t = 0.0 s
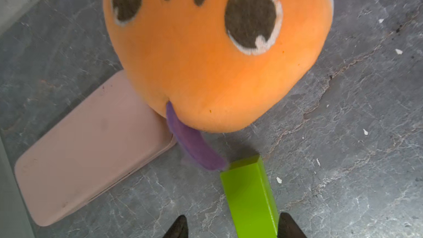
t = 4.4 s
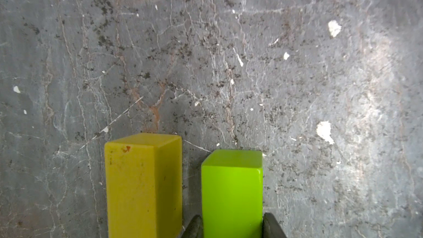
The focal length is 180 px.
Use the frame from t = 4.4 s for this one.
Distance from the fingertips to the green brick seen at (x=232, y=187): 1.0 inches.
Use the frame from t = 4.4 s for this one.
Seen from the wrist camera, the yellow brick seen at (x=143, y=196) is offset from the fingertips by 1.7 inches left.
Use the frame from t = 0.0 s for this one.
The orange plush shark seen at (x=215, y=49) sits 3.2 inches from the gripper's fingertips.
